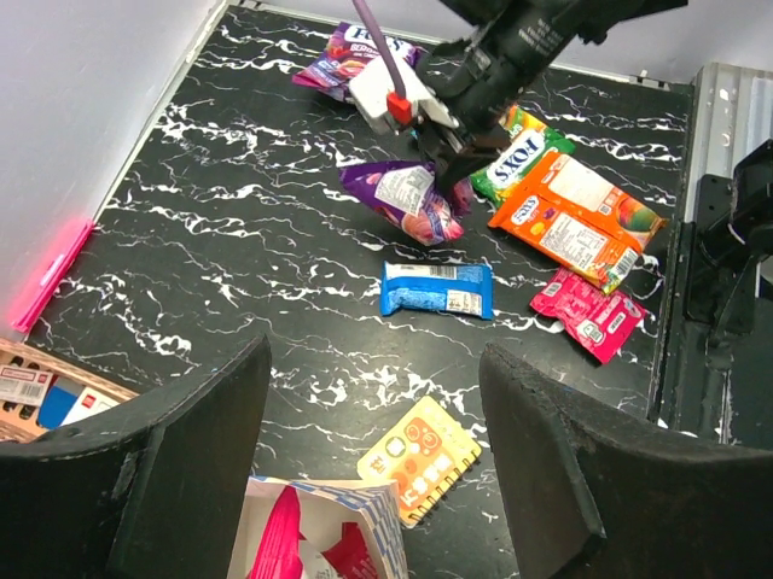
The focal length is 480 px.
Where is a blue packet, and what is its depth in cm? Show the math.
Pixel: (436, 288)
Edges: (382, 289), (492, 292)
Apparent size = √((492 - 382)² + (292 - 289)²) = 110 px
Physical size ≈ 12.6 cm
Distance from the camera = focal length × physical size / apparent size = 480 × 12.6 / 110 = 55.0 cm
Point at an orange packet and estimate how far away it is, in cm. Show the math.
Pixel: (564, 210)
Edges: (519, 183), (634, 261)
Apparent size = √((634 - 519)² + (261 - 183)²) = 139 px
Physical size ≈ 16.0 cm
Distance from the camera = focal length × physical size / apparent size = 480 × 16.0 / 139 = 55.3 cm
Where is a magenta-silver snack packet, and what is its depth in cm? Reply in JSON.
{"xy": [350, 48], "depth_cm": 66.1}
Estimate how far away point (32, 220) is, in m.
0.555
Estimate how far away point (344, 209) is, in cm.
60.3
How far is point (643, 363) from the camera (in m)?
0.511
